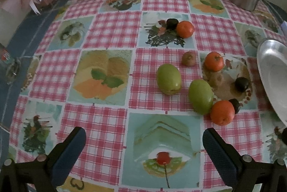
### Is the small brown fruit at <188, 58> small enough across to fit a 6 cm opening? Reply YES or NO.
YES

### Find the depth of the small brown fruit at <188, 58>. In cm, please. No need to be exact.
Estimated at 23 cm.

